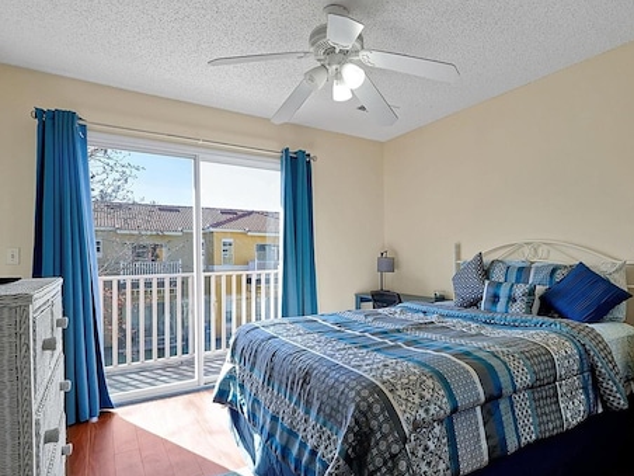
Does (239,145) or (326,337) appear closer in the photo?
(326,337)

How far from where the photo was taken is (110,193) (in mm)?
3877

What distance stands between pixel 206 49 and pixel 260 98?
88 centimetres

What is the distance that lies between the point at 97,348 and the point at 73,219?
1020 mm

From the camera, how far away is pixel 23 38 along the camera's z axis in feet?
9.67

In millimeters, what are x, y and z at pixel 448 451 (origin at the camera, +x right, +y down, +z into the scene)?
(516, 835, 1516)

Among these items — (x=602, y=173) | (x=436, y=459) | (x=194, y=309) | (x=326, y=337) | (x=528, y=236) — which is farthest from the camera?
(x=194, y=309)

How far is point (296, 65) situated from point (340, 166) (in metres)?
1.74

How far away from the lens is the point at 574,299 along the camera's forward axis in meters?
2.48

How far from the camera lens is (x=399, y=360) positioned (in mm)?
1767

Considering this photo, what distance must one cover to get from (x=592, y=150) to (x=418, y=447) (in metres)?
2.57

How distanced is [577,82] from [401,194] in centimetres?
223

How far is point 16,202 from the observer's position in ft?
11.1

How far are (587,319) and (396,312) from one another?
130cm

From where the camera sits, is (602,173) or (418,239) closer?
(602,173)

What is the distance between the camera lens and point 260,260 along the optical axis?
15.7ft

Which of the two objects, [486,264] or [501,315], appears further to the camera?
[486,264]

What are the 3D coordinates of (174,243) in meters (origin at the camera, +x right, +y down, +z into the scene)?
(-1.36, 0.06, 4.22)

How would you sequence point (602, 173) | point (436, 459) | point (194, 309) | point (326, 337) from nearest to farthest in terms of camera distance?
point (436, 459), point (326, 337), point (602, 173), point (194, 309)

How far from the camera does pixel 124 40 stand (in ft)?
9.44

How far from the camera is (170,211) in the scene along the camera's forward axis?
4.12 m

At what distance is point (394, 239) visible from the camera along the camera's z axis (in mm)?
4900

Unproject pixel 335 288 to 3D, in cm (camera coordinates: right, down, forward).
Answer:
(24, 59, 469)
